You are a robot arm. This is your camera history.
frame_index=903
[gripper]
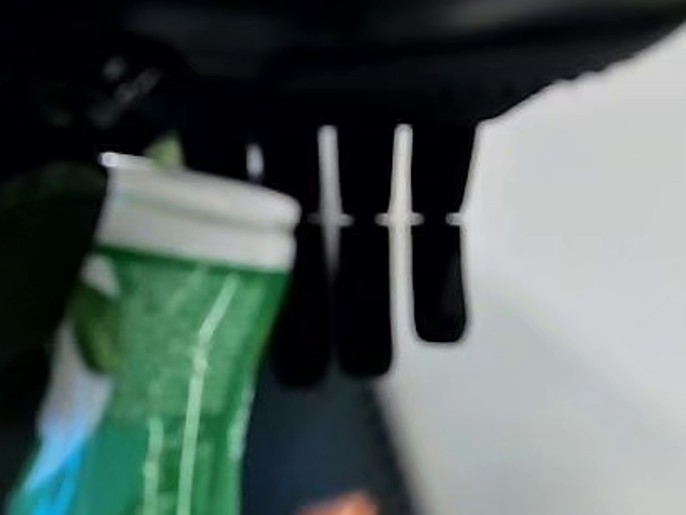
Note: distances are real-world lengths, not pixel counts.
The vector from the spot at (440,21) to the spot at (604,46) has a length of 0.022 metres.
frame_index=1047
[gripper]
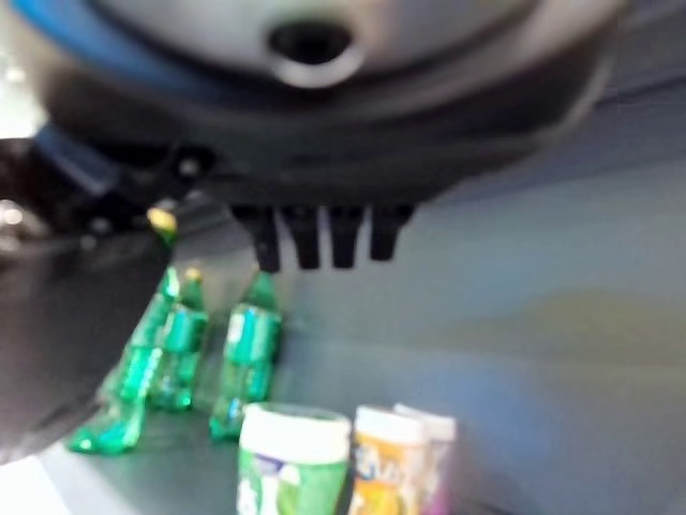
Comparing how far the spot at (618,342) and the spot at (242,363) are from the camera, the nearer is the spot at (618,342).
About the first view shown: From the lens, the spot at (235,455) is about 0.085 metres away.
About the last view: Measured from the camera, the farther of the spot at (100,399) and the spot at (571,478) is the spot at (571,478).
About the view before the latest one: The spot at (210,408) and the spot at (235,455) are 0.012 metres apart.
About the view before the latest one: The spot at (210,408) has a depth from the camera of 0.077 metres.
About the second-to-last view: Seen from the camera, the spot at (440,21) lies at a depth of 0.052 metres.
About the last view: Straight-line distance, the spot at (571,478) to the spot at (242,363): 0.328 metres.
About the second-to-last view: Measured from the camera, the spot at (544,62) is 0.061 metres away.
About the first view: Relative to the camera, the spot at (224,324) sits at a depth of 0.072 metres.
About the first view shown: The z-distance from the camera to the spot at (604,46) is 0.059 metres.
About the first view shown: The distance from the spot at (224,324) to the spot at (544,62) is 0.055 metres.
